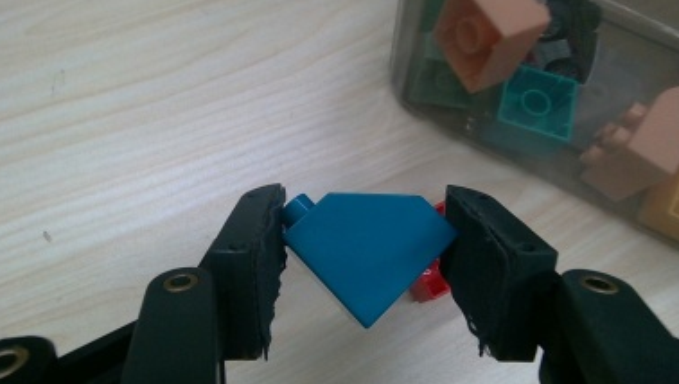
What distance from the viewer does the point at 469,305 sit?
0.288ft

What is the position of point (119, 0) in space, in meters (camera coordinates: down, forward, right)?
(-0.108, 0.216, -0.124)

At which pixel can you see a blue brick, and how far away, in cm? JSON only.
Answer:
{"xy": [363, 252], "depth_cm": 8.7}

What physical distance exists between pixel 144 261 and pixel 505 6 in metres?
0.17

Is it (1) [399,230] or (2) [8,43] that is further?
(2) [8,43]

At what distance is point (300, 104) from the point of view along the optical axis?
19.8 cm

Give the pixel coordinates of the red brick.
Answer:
(426, 284)

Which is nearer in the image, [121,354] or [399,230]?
[121,354]

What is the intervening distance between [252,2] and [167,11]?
0.05m

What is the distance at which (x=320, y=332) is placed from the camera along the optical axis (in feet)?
0.52

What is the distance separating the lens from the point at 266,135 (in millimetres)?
191

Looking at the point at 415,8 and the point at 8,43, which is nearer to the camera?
the point at 415,8

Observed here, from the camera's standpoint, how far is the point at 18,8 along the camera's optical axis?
211 millimetres

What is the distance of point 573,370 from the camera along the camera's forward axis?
0.212ft

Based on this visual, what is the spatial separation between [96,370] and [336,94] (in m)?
0.17

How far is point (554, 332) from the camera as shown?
0.07 m

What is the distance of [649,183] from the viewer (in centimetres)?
16.9

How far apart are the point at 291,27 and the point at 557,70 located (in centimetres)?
13.6

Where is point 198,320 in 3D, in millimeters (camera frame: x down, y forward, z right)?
(20, 60, -22)
